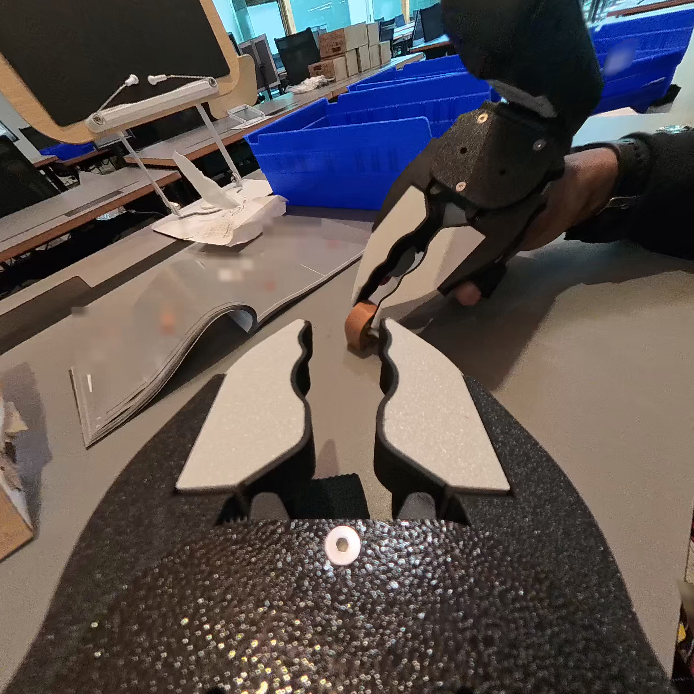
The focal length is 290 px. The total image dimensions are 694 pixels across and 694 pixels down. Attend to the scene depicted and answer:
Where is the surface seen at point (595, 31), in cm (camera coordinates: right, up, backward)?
(56.1, 71.1, -65.7)

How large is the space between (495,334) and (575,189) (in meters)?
0.107

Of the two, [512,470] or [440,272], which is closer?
[512,470]

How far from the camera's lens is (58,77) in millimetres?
396

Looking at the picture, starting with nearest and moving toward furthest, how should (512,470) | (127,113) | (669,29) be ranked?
(512,470)
(127,113)
(669,29)

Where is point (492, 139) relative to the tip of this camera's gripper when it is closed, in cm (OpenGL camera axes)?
(8.7, 11.2, -2.9)

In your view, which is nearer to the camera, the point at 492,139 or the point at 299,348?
the point at 299,348

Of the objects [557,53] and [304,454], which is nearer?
[304,454]

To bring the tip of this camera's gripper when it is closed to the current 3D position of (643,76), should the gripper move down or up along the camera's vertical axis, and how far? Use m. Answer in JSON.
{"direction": "up", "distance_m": 0.525}

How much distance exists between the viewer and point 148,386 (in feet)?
0.795

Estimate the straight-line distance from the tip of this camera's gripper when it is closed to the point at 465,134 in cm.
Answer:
14.7

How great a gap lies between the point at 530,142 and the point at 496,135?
0.068 feet

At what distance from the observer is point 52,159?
275.8cm

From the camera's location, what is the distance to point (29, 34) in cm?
37.3

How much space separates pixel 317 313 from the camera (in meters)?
0.278

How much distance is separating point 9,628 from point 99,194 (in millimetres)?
1946

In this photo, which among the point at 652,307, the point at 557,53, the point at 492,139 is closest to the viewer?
the point at 557,53

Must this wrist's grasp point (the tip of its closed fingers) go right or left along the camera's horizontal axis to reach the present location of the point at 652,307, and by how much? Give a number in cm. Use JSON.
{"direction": "right", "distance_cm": 21.7}

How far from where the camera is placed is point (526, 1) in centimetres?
9.5

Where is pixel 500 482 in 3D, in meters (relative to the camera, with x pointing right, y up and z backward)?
(0.033, -0.029, -0.063)

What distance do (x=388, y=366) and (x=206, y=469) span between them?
5.9 cm

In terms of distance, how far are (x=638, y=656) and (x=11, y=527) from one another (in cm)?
29.1

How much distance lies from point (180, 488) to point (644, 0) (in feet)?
14.697

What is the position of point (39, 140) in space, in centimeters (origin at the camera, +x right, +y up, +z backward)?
(-358.4, 240.9, -339.0)

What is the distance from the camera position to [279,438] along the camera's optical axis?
7.2cm

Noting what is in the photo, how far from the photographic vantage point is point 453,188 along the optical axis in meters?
0.182

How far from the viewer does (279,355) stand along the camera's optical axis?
0.330 ft
